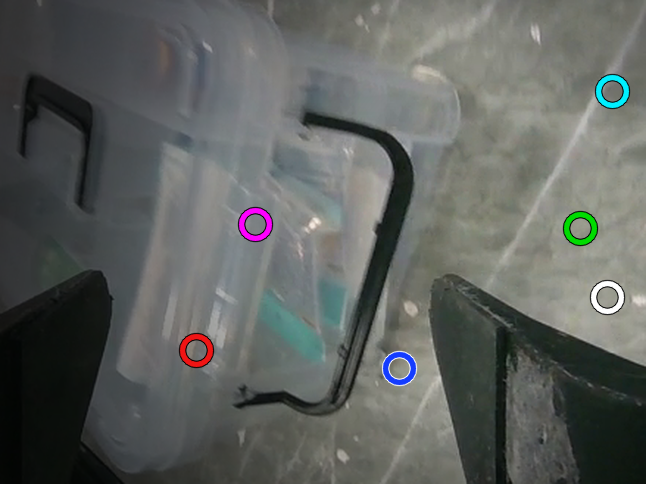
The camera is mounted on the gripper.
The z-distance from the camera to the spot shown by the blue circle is 28.4 centimeters.
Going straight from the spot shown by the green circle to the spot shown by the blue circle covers 10.9 centimeters.
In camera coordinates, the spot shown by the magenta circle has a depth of 17.0 centimeters.
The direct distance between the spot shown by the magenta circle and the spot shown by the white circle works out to 13.5 centimeters.
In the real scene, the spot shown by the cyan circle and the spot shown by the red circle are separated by 17.2 centimeters, point to point.
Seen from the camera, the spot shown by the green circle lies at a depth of 22.2 centimeters.
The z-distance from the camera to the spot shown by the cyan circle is 21.1 centimeters.
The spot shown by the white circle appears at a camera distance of 21.7 centimeters.
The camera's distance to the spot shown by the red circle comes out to 17.9 centimeters.
